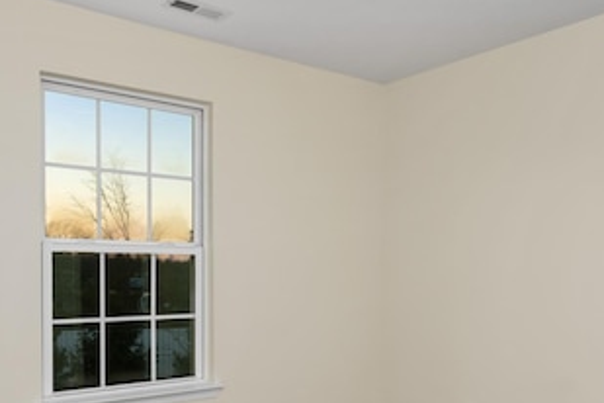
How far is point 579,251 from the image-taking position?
3.12 m

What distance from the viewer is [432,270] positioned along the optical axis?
3.86m

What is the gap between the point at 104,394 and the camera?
298 cm

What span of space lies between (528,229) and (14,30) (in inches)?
108

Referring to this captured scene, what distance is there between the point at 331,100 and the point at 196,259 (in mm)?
1382

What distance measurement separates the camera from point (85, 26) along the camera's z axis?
10.1ft

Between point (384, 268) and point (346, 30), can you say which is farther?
point (384, 268)

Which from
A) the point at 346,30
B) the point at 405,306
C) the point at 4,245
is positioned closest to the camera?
the point at 4,245

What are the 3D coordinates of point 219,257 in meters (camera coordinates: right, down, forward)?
(-0.47, 0.32, 3.46)

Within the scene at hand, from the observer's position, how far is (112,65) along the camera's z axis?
124 inches

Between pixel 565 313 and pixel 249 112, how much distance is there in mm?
2068

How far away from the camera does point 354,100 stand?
13.7ft

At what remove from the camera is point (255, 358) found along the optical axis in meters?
3.55

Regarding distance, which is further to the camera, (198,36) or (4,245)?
(198,36)

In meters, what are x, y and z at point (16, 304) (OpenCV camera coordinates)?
(-1.32, 0.48, 2.77)

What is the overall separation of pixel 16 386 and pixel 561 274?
2756mm

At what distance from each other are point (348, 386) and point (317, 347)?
1.29 feet

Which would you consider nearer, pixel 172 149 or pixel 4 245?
pixel 4 245

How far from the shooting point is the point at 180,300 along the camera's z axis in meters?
3.40

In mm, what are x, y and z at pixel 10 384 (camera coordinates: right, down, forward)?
(-1343, 843, 2721)

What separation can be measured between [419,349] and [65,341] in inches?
85.3

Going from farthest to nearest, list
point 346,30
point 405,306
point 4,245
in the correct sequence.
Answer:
1. point 405,306
2. point 346,30
3. point 4,245

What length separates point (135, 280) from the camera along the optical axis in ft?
10.6
